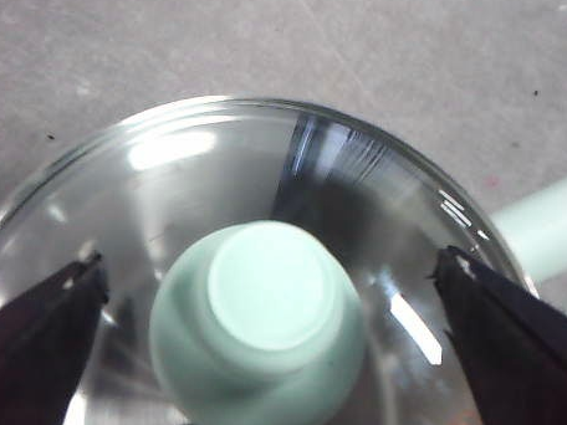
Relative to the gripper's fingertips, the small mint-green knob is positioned 0.3 cm left, 0.2 cm down and 1.5 cm back.
